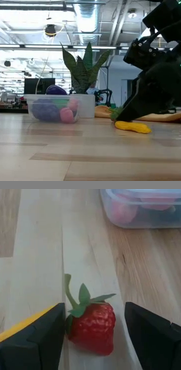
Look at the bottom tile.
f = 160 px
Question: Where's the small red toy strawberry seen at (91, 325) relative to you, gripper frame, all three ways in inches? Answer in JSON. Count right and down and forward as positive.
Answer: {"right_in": -0.2, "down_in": 0.0, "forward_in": -0.7}

